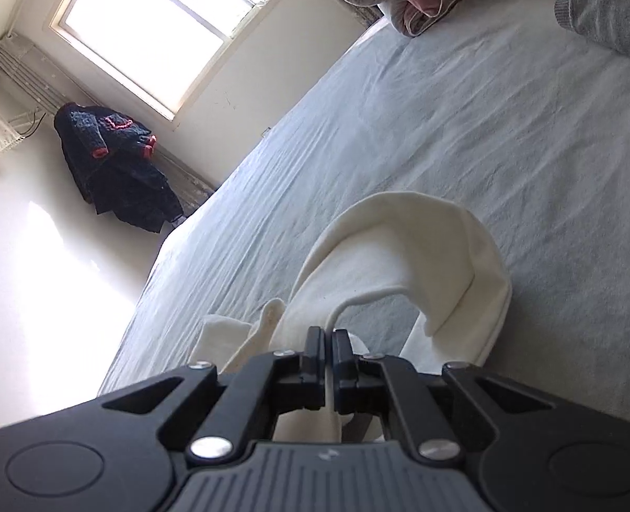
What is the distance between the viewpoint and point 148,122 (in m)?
2.492

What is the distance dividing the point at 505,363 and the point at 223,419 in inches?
6.76

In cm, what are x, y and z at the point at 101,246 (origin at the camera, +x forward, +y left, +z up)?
(227.5, 139.3, 5.1)

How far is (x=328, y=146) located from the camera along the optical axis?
0.718m

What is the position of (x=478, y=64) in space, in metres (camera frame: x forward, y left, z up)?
(0.413, -0.202, 0.237)

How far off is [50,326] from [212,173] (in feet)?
5.115

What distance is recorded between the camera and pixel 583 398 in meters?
0.140

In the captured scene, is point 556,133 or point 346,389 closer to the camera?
point 346,389

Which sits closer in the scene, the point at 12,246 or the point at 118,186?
the point at 12,246

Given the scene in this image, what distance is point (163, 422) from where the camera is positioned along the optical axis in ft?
0.205

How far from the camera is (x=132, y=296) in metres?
2.253

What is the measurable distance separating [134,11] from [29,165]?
1.283 metres

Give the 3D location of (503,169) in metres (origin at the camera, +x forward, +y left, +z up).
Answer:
(0.283, -0.152, 0.069)

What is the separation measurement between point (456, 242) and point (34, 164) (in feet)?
9.425

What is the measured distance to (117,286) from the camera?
7.277ft

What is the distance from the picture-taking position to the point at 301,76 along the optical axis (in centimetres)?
228.7

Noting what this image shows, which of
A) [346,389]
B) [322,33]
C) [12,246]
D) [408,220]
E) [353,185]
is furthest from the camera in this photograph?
[322,33]

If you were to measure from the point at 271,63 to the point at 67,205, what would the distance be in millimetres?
1647

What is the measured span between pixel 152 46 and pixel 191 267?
6.630 feet

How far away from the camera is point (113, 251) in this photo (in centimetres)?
232.1

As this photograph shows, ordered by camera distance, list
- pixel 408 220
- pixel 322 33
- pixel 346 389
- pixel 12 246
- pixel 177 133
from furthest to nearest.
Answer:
pixel 177 133 → pixel 322 33 → pixel 12 246 → pixel 408 220 → pixel 346 389

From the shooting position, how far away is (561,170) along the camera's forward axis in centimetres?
23.2

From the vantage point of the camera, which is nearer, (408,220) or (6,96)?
(408,220)
